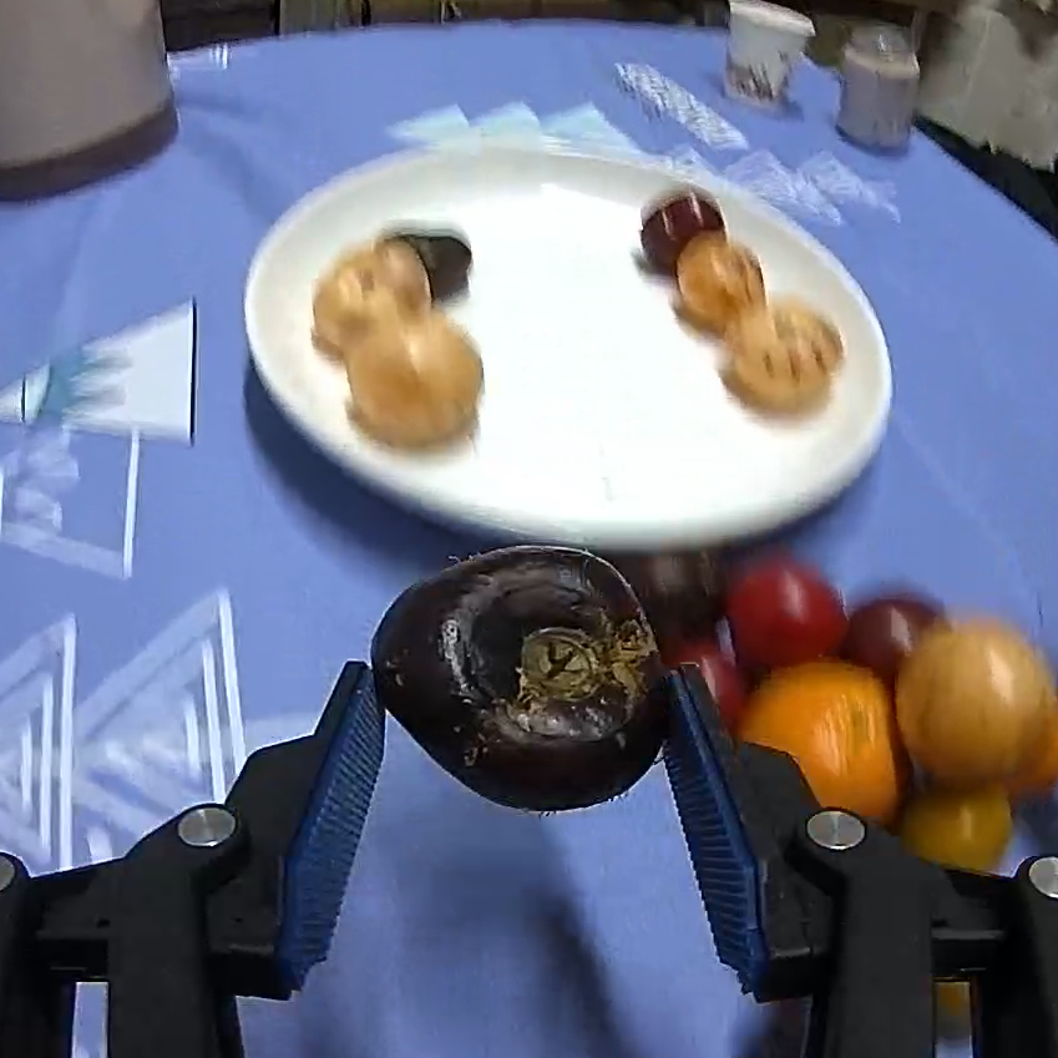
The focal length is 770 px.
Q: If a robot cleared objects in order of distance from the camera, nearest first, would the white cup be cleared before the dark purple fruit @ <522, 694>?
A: no
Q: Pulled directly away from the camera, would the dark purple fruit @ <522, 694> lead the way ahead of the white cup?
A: no
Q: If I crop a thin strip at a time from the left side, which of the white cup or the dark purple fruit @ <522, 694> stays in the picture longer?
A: the white cup
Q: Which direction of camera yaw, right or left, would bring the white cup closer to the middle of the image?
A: right
